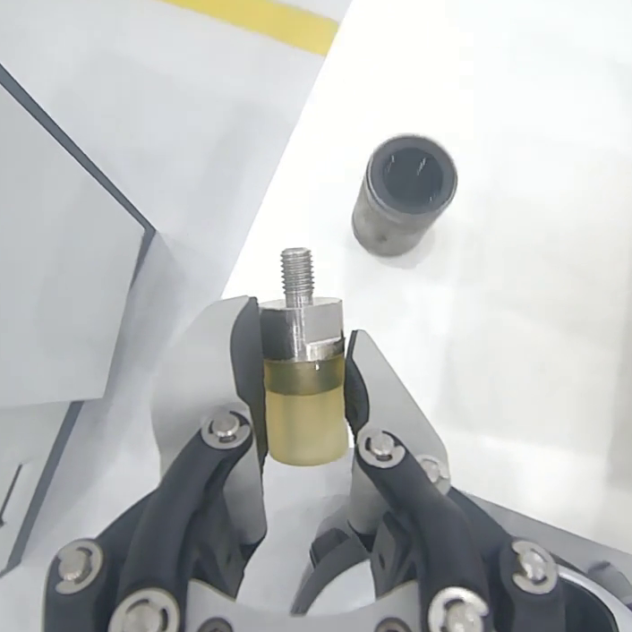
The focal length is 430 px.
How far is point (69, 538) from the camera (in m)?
0.856
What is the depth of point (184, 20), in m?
0.967
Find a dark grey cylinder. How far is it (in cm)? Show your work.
Location: (410, 175)
Opposite edges: (366, 168), (433, 221)
Size in pixels = √((433 − 366)² + (221 − 168)²) = 85 px
True size ≈ 4.7 cm
Distance = focal length × true size ÷ size in pixels = 430 × 4.7 ÷ 85 = 23.8 cm
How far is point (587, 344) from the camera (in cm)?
30.0
